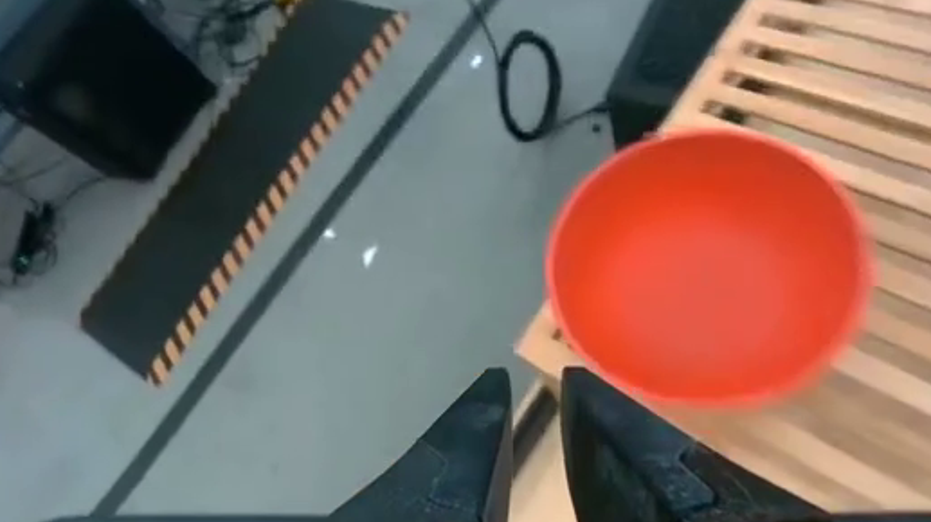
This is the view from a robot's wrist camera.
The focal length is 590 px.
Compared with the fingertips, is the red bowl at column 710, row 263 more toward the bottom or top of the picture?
top

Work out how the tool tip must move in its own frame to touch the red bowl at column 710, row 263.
right: 0.115 m, down: 0.039 m, forward: 0.223 m

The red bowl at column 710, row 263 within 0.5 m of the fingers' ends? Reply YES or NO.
YES

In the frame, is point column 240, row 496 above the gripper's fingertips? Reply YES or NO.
NO

